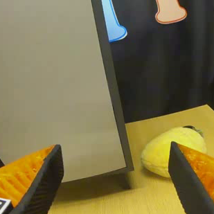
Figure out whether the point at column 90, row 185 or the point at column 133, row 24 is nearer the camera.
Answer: the point at column 90, row 185
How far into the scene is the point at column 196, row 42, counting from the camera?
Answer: 90.7 centimeters
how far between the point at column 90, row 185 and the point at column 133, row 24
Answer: 66.9 centimeters
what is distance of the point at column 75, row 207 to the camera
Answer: 55.5 centimeters
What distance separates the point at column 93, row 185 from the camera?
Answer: 63.6 centimeters
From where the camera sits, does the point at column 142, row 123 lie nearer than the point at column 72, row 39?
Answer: no
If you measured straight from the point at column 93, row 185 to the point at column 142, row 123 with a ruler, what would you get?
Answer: 44.4 centimeters
